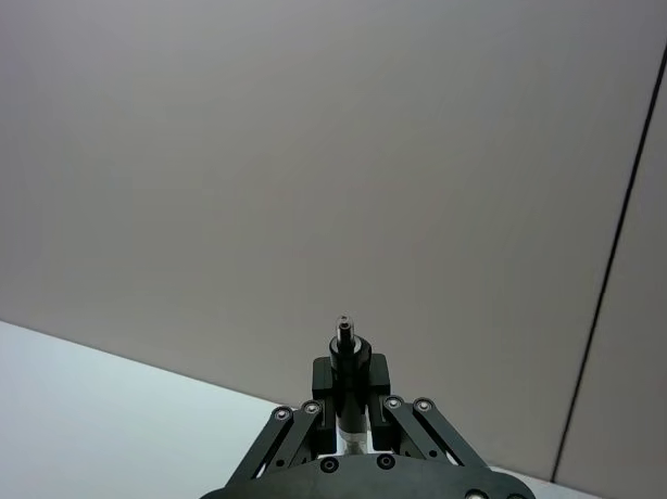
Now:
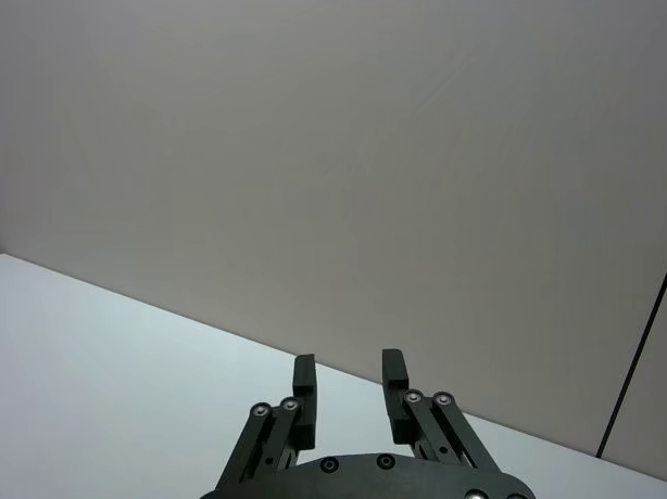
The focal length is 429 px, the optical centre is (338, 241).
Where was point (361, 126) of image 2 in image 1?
[315, 179]
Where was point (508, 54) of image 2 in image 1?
[445, 116]
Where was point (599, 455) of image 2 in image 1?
[553, 479]
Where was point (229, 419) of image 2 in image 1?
[196, 470]
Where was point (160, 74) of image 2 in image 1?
[120, 130]
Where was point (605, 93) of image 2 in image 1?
[530, 150]
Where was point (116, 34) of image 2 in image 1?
[76, 92]
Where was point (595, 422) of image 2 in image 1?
[547, 448]
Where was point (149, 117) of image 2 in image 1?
[110, 171]
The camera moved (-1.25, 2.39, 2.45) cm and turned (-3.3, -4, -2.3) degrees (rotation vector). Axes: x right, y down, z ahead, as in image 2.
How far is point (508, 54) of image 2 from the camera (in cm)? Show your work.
Match in image 1: (445, 116)
Lens distortion: small
With the camera's turn undone = (445, 116) rotated by (3.3, 4, 2.3) degrees = (485, 91)
Shift in y = 91 - 54 = 37 px
Pixels from centre = 91 - 241 = -150 px
Depth = (focal length * move down - pixels from centre * move ahead) / shift = (429 * 2.39 - (-150) * 2.45) / 37 = (1025.31 - (-367.5)) / 37 = 1392.81 / 37 = 37.6 cm
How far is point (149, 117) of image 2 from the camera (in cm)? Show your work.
Match in image 1: (110, 171)
Lens distortion: small
With the camera's turn undone = (110, 171) rotated by (3.3, 4, 2.3) degrees = (148, 140)
Shift in y = 140 - 117 = 23 px
Pixels from centre = 140 - 241 = -101 px
Depth = (focal length * move down - pixels from centre * move ahead) / shift = (429 * 2.39 - (-101) * 2.45) / 23 = (1025.31 - (-247.45)) / 23 = 1272.76 / 23 = 55.3 cm
